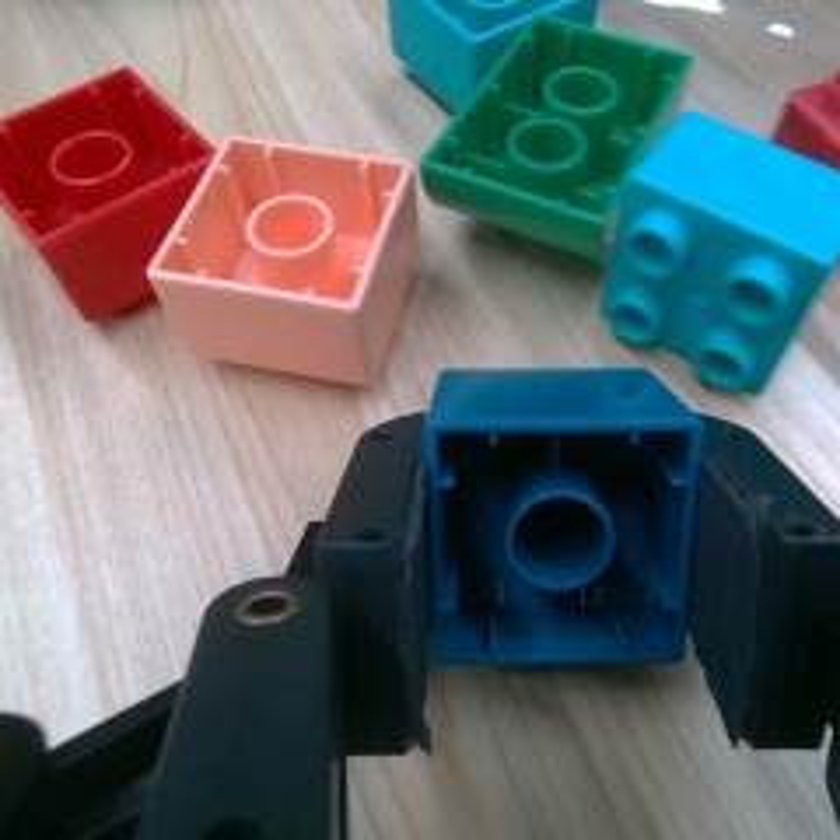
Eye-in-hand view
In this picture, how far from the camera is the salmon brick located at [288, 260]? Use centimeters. 11.3
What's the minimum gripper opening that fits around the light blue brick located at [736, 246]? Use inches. 1.2
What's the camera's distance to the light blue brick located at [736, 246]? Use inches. 4.2
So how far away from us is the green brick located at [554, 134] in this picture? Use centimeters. 12.9
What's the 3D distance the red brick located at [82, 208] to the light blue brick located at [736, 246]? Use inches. 4.1
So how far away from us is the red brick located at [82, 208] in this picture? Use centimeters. 12.4
